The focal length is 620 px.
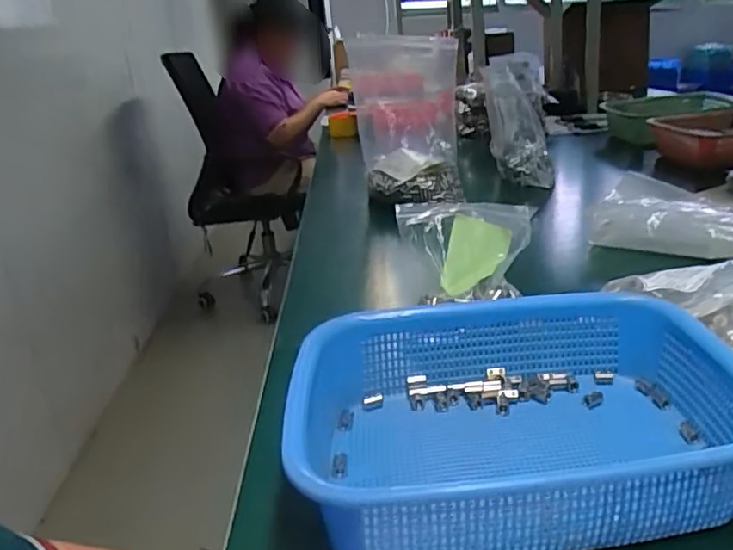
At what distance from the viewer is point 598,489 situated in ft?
0.998

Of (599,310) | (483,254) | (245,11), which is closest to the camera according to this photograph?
(599,310)

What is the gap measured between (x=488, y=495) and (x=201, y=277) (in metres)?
2.494

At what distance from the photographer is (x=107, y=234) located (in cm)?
276.1

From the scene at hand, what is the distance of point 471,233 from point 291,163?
1748 millimetres

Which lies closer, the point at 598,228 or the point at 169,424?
the point at 598,228

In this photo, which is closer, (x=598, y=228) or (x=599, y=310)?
(x=599, y=310)

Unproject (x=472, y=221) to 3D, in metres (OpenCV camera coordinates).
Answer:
(0.114, -0.057, 0.648)

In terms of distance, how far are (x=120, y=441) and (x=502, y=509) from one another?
2.613 m

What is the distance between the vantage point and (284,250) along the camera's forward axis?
2.786 metres

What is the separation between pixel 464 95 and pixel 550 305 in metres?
1.203

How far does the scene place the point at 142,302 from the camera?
2753 mm

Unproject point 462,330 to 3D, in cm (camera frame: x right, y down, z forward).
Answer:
(7.7, 4.4, 48.5)

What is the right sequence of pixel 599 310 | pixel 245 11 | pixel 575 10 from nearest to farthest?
1. pixel 599 310
2. pixel 575 10
3. pixel 245 11

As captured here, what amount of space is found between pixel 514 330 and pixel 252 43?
231.2 centimetres

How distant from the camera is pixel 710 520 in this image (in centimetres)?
33.0

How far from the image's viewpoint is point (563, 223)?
1590 millimetres

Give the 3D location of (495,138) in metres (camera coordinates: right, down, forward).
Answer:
(0.233, -0.248, 1.091)

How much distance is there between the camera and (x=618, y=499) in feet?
1.023

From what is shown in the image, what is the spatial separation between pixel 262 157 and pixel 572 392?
2.020 meters

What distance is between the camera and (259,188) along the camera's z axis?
2312 millimetres

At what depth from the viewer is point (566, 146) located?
1.469 meters
